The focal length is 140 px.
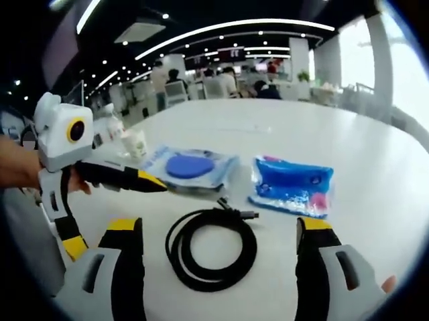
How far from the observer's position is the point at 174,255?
137mm

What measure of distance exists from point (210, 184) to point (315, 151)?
0.896ft

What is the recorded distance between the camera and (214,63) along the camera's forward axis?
2.932 meters

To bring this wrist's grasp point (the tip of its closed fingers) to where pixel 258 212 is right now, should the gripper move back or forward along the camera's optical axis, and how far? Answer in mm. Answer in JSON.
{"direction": "forward", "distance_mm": 40}

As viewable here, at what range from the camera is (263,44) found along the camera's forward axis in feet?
12.615

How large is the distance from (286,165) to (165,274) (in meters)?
0.228

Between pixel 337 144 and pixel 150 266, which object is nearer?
pixel 150 266

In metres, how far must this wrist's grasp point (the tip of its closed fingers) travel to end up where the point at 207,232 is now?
0.065

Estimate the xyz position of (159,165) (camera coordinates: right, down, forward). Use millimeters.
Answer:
(-133, 18, 307)

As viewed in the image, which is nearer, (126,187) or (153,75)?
(126,187)

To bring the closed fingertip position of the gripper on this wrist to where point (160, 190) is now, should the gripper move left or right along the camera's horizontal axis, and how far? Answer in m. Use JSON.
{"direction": "left", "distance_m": 0.092}

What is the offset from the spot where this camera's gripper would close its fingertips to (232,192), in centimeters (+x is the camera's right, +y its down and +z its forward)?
(1.3, 0.1, 10.0)

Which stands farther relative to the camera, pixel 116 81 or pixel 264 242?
pixel 116 81

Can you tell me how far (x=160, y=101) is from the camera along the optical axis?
3171 mm

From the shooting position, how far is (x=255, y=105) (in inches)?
29.38

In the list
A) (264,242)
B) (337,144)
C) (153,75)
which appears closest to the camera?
(264,242)

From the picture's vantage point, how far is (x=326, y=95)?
2.112m

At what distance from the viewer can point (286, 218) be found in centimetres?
16.8

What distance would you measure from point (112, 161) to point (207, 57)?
343.8 cm

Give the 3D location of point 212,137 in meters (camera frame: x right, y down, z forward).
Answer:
(-0.015, -0.064, 0.428)

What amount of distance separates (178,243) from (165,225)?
0.040 m

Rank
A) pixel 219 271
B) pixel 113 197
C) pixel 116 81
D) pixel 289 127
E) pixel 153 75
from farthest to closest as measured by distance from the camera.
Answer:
pixel 116 81 → pixel 153 75 → pixel 289 127 → pixel 113 197 → pixel 219 271

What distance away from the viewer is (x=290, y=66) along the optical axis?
3.955m

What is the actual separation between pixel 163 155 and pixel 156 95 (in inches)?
136.67

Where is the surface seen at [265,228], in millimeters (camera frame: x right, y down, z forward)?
(64, 93, 162)

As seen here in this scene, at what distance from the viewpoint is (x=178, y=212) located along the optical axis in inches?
8.04

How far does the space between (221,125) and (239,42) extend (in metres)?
5.546
